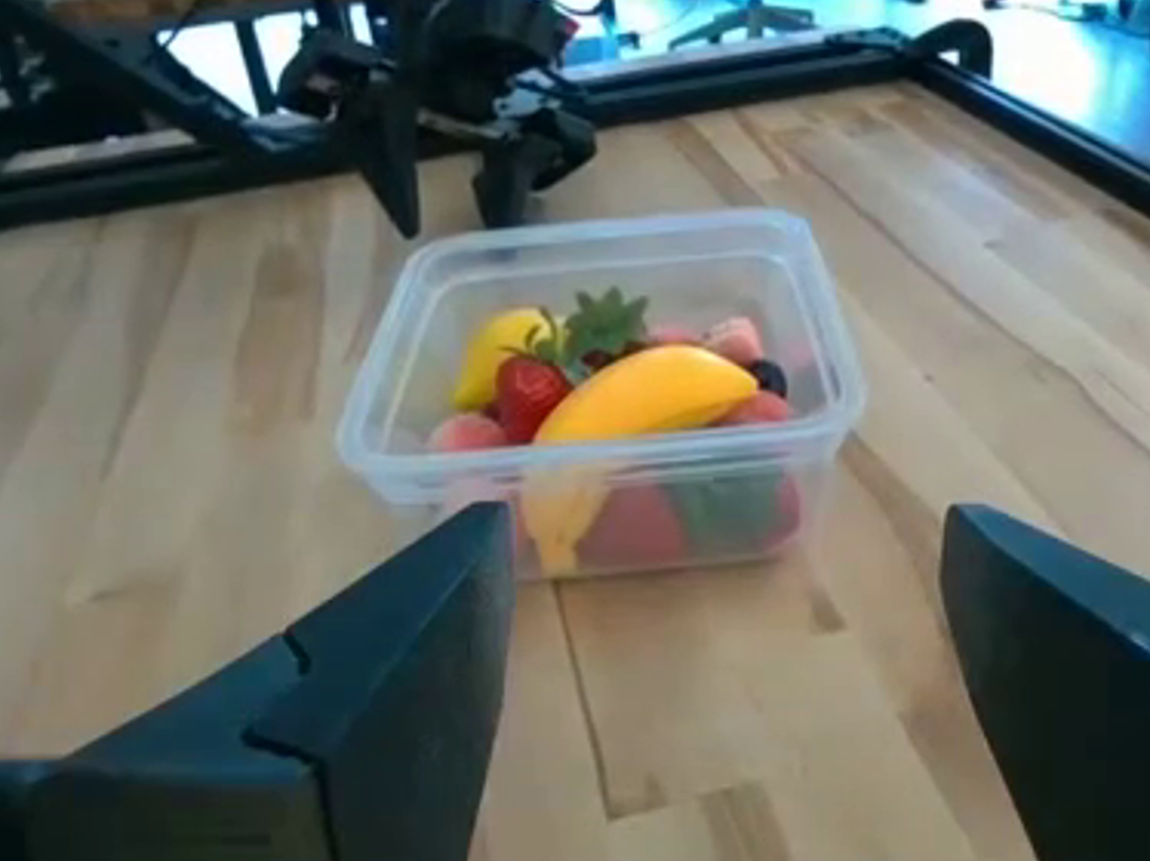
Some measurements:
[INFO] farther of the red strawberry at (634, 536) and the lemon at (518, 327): the lemon
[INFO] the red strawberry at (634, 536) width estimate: 2.9 centimeters
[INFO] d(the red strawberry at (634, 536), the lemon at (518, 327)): 12.5 centimeters
